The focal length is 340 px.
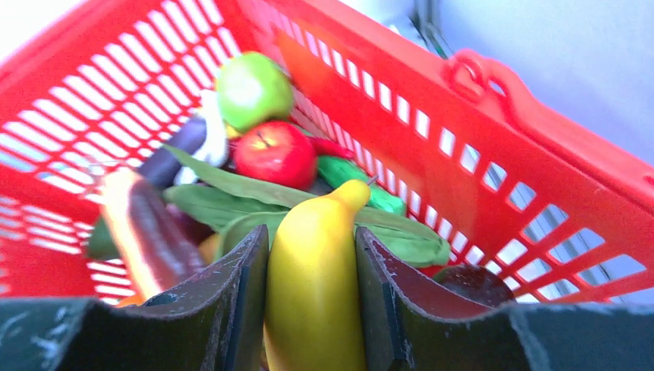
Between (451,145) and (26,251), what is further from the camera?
(26,251)

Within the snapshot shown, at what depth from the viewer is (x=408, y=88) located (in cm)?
18.5

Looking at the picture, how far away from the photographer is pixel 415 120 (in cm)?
20.0

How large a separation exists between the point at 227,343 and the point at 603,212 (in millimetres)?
142

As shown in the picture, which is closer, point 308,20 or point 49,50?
point 308,20

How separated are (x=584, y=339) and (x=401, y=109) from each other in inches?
7.32

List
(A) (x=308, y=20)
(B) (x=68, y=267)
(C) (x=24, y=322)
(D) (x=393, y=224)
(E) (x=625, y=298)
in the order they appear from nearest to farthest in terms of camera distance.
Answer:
(C) (x=24, y=322) → (E) (x=625, y=298) → (A) (x=308, y=20) → (D) (x=393, y=224) → (B) (x=68, y=267)

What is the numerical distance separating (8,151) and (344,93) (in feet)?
1.01

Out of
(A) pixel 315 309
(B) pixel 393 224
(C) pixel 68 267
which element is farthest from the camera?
(C) pixel 68 267

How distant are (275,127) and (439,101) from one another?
7.40 inches

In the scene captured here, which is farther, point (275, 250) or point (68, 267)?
point (68, 267)

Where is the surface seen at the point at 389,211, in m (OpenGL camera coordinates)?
(0.054, -0.023, -0.299)

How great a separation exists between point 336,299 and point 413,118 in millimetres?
126

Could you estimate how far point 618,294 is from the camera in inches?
6.04

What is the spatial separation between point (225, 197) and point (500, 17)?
0.33 m

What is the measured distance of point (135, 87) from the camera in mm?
337

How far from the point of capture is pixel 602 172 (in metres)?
0.12

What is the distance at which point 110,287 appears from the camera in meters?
0.32

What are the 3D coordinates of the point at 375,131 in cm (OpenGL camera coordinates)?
(3.7, 4.1, -25.9)

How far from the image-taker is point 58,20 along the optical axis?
277mm

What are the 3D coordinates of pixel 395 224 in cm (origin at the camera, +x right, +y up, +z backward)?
(5.5, -3.2, -27.6)

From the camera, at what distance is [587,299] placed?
0.571ft

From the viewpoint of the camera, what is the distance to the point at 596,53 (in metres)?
0.26
